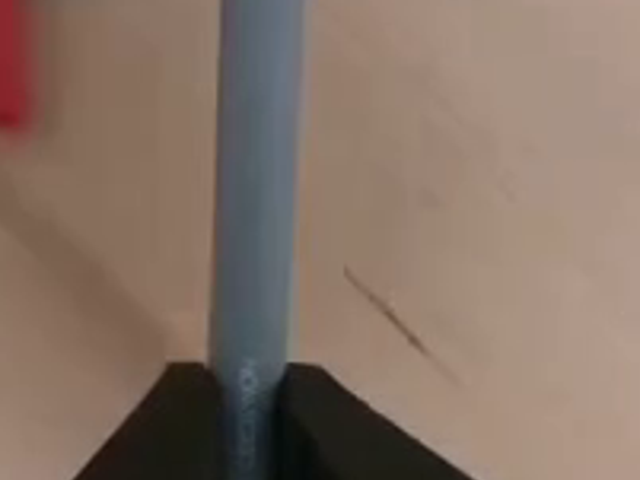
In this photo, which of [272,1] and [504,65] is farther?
[504,65]

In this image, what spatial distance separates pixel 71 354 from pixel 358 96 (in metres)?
0.05

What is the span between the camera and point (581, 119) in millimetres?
124

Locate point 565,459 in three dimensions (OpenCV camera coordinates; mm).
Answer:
(29, 27, 133)

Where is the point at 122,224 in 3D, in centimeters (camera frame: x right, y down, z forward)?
(-2.3, -0.2, 11.9)

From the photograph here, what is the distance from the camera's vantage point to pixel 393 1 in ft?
0.39

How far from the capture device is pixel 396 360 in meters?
0.13

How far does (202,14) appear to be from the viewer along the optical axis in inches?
4.50

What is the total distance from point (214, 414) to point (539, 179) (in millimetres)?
53

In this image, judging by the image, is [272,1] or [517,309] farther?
[517,309]

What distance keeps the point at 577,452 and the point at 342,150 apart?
4.8 cm

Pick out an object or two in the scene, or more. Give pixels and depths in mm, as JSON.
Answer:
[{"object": "grey pen", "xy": [256, 128], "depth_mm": 91}]

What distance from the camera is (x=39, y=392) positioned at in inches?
4.83

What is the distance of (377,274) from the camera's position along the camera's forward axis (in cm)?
12.5

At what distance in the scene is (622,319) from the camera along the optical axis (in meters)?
0.13

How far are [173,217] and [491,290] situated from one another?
0.04 m

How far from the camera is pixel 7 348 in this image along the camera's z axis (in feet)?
0.40
